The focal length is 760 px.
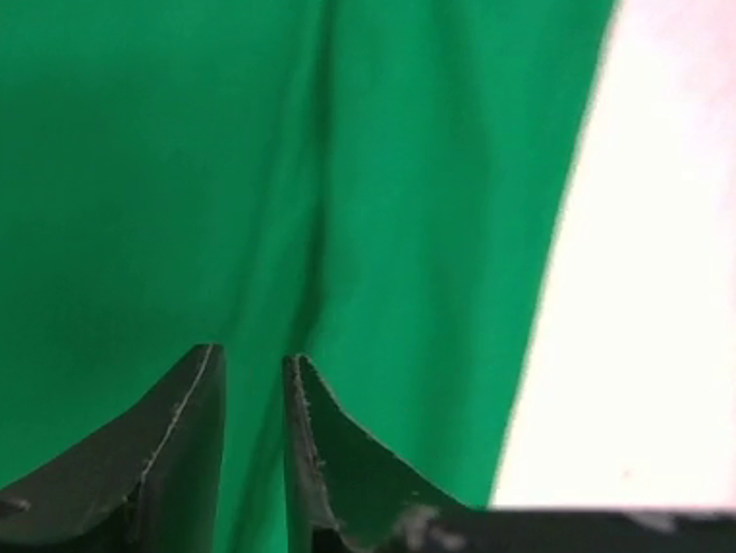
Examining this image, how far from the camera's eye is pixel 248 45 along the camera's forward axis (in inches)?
7.95

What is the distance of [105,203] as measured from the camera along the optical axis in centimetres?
18.9

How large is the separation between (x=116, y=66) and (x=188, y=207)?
4.1cm

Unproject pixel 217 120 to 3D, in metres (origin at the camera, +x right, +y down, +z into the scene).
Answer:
(-0.041, -0.042, 0.201)

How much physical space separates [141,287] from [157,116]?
46 millimetres

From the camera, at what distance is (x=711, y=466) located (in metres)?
0.382

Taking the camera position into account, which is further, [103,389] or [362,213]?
[362,213]

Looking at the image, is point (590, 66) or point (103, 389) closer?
point (103, 389)

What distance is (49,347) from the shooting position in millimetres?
191

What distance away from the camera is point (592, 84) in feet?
0.916

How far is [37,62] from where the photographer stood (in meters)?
0.173

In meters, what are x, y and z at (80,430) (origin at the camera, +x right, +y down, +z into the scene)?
(-0.078, 0.042, 0.199)

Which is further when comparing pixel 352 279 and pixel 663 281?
pixel 663 281

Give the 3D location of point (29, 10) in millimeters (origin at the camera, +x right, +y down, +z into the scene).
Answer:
(-79, -62, 170)

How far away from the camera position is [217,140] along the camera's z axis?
20.2 cm

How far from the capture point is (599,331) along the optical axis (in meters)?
0.313

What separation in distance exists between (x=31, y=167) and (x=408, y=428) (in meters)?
0.151

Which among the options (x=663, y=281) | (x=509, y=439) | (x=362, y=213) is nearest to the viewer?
(x=362, y=213)

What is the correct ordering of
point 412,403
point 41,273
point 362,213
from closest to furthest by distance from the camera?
point 41,273 < point 362,213 < point 412,403

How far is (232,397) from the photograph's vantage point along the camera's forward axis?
221 mm

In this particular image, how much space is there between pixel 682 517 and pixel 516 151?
238mm

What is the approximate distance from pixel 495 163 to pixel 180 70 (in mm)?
114

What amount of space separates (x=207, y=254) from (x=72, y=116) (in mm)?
52
